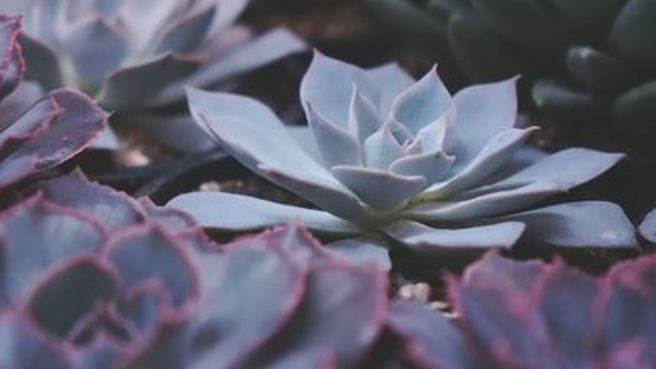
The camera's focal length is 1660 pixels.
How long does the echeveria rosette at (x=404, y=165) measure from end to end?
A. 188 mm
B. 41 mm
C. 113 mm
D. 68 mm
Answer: C
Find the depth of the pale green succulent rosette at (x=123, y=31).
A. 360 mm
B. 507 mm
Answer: B
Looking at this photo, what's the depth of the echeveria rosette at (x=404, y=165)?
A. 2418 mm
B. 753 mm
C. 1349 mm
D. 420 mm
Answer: D
